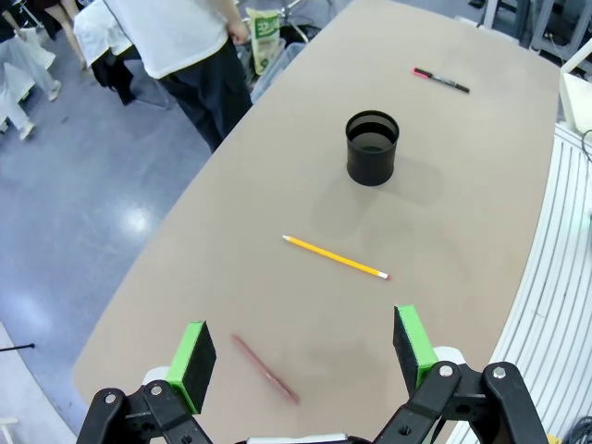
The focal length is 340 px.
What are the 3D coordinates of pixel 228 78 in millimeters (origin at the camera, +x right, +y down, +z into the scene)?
(-243, -521, 1055)

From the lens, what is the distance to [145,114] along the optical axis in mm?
2080

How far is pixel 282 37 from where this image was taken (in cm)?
198.7

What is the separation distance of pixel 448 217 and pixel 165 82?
1.075m

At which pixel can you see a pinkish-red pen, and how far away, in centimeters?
[264, 369], 47.0 centimeters

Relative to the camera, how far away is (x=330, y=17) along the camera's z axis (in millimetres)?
2161

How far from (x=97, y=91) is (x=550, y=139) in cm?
306.6

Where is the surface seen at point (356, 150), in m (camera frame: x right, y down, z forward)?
(0.085, -0.119, 0.485)

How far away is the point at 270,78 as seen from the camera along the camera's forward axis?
178.3 cm

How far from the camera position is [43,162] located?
2.154 m

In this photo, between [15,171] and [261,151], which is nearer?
[261,151]

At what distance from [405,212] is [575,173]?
1.783 ft

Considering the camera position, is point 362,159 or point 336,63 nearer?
point 362,159

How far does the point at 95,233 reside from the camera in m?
1.780

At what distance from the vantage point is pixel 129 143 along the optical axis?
1.995 metres

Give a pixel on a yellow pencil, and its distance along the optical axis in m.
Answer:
(335, 258), 0.521 m

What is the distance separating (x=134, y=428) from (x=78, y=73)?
369.4 centimetres

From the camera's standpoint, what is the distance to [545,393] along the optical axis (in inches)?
19.02

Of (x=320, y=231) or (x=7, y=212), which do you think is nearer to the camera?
(x=320, y=231)
